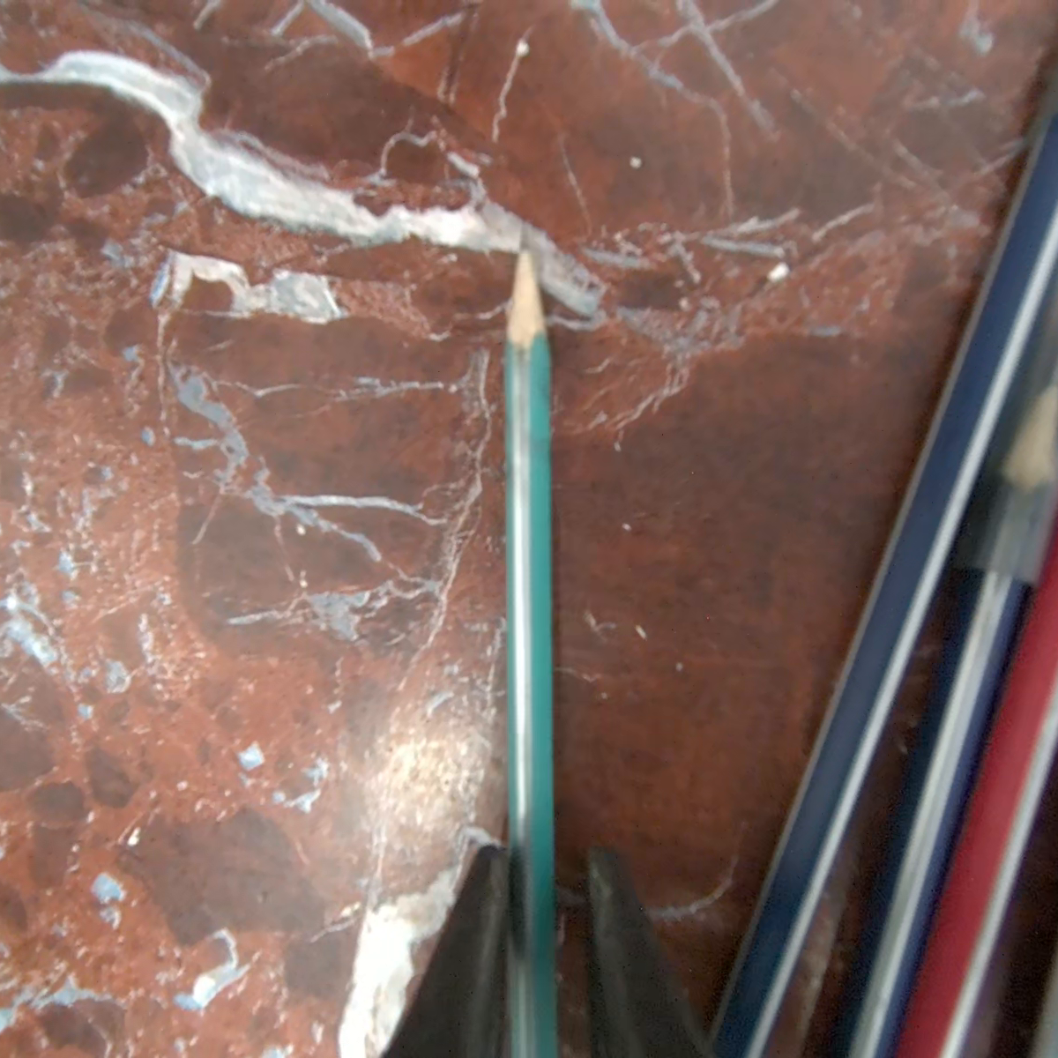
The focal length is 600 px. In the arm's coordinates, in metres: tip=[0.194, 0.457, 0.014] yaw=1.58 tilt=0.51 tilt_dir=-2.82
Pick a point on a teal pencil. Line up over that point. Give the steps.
Teal pencil: at (529, 346)
Going straight down, the gripper lands at: (547, 873)
Error right in the image ≈ -0.003 m
Error up in the image ≈ 0.078 m
Image right, in the arm's axes = (cos(yaw), sin(yaw)) = (cos(1.58), sin(1.58)) = (-0.009, 1.000)
Image up, in the arm's axes = (-sin(yaw), cos(yaw)) = (-1.000, -0.009)
Move = error right · image right + error up · image up = -0.003 · (-0.009, 1.000) + 0.078 · (-1.000, -0.009) = (-0.078, -0.004) m
Target = tip + move = (0.194, 0.457) + (-0.078, -0.004) = (0.116, 0.453) m
Length of the move = √((-0.078)² + (-0.004)²) = 0.078 m
Lined up before the move (within 0.02 m)? 0.078 ≥ 0.02, so no
